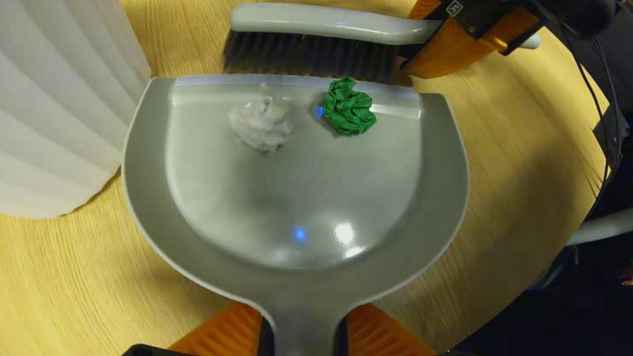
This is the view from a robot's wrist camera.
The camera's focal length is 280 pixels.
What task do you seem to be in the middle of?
I seem to be sweeping up crumpled bits of paper on a table.

Report the depth value at the dustpan at pixel (300, 211). Give it in centimetres.
About 15.7cm

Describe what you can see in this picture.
A grey dustpan with a white and a green crumpled piece in it is over a light wooden table, with a dark-bristled brush at its far edge and a white ridged object at the left.

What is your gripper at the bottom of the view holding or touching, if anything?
It is holding the handle of a grey dustpan between its orange fingers.

